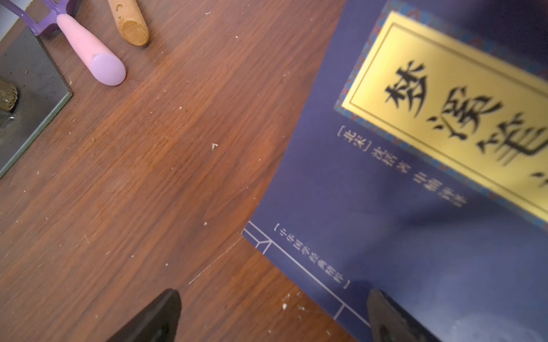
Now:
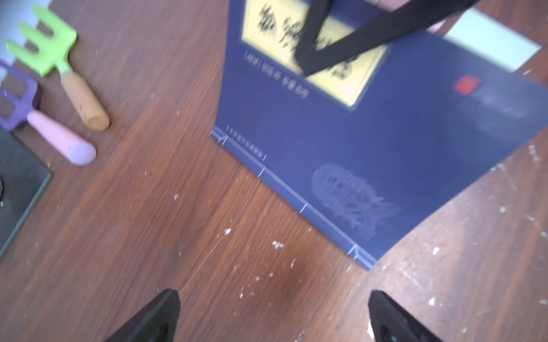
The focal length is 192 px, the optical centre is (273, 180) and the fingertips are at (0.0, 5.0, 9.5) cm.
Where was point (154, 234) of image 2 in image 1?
[176, 189]
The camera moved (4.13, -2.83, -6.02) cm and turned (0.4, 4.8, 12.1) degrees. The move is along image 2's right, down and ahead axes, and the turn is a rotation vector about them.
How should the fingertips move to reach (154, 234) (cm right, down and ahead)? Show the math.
In image 1: (176, 189)
Lens distortion: small, but non-square pixels can throw off triangulation
Depth by eye ≈ 19.8 cm
Right of the camera ≈ -12.3 cm
Down from the camera ≈ 5.2 cm
From the fingertips = (right, down, depth) − fingertips = (-12.3, 5.2, 19.8) − (0.0, 5.0, 9.5) = (-12.3, 0.2, 10.3) cm
Is that point where the fingertips would close? no
